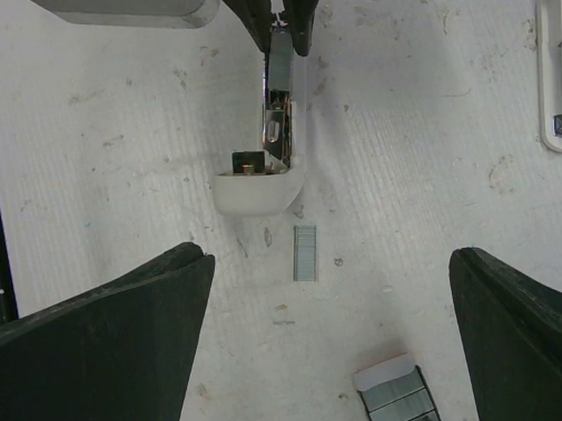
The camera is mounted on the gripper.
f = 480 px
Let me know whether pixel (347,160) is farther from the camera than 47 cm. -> No
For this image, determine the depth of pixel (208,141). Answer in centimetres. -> The camera is 30.5 cm from pixel (208,141).
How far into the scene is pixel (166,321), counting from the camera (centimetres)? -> Roughly 11.8 cm.
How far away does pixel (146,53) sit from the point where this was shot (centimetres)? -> Roughly 31.6 cm.
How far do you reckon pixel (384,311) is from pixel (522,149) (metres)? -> Approximately 0.129 m.
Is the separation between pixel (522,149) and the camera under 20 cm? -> No
